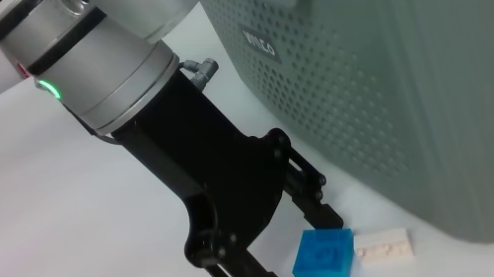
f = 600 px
Say someone nudges the blue block at pixel (x=323, y=256) straight toward the middle of the picture. Would it slide left or right?
Answer:
left
If a hand at the photo's centre reaches for the small white block at pixel (x=385, y=244), does it go left or right?
Answer:
right
If this photo were rotated 360 degrees, which side would the blue block at pixel (x=323, y=256) be on, right or left?
Answer:
right
